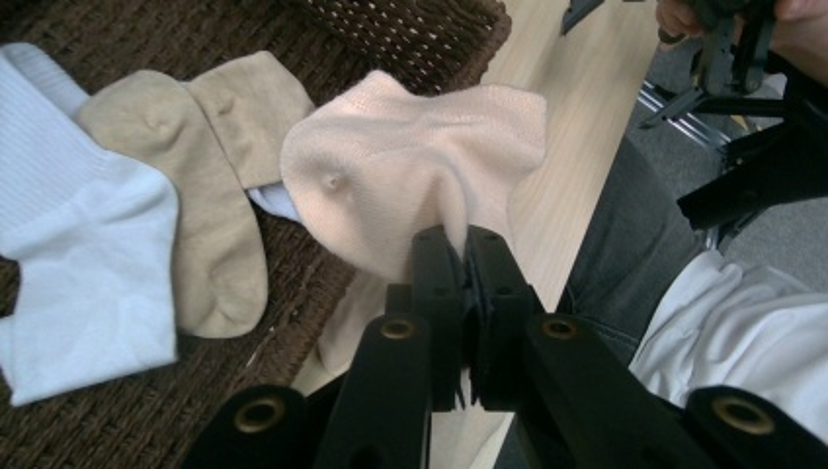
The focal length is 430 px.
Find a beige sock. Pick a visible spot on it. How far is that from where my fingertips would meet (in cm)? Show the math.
Where the fingertips would meet: pixel (450, 262), depth ≈ 11.4 cm
Beige sock: pixel (141, 118), depth ≈ 23.8 cm
Forward = object depth − fingertip depth = 23.8 − 11.4 = 12.4 cm
Right of the fingertips ≈ -16.4 cm
Down from the fingertips ≈ -7.3 cm
Distance = √(forward² + right² + down²) = √(12.4² + (-16.4)² + (-7.3)²) = 21.8 cm
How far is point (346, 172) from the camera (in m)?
0.12
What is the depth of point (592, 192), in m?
0.37
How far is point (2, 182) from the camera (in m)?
0.22
